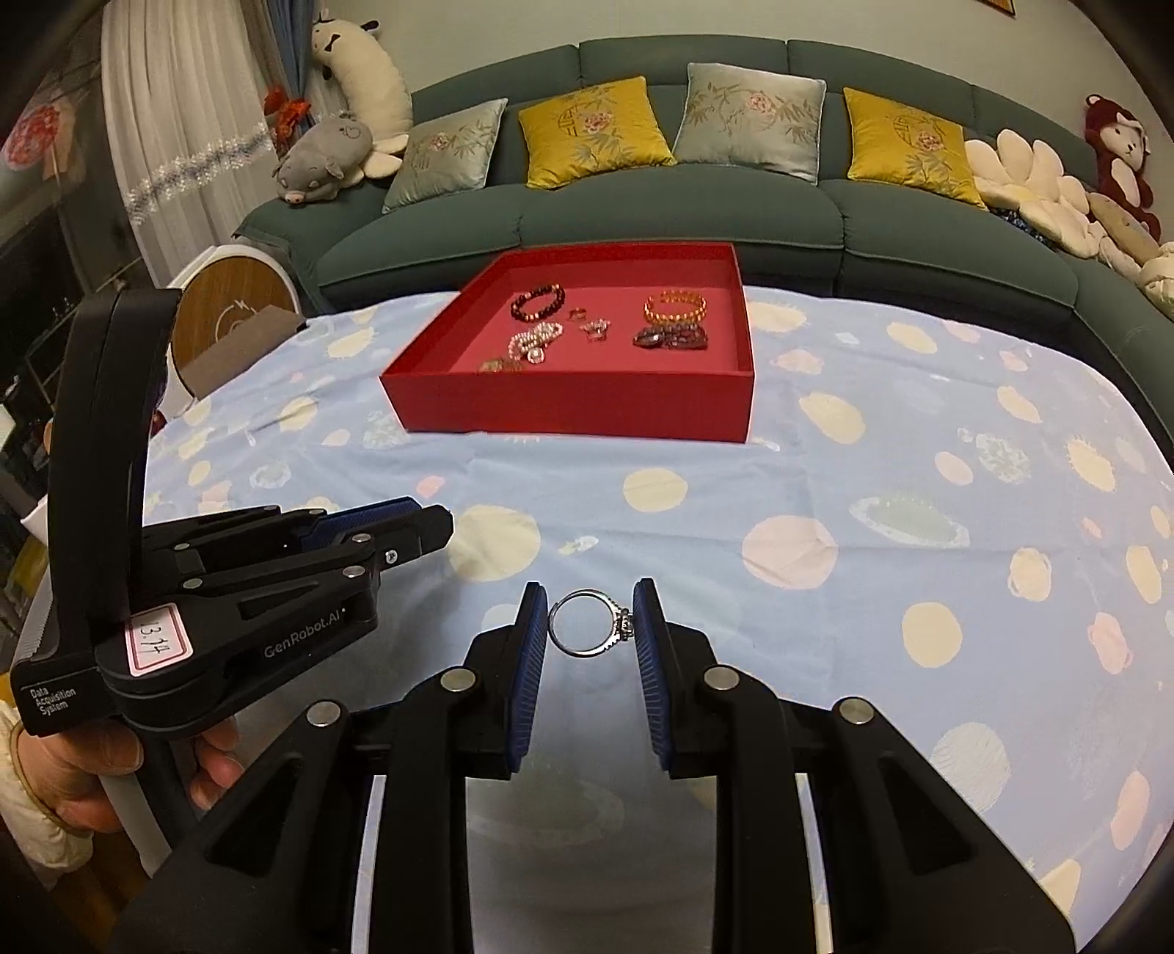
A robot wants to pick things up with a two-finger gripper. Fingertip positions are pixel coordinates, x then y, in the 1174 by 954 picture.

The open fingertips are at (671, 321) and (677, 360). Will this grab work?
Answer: Yes

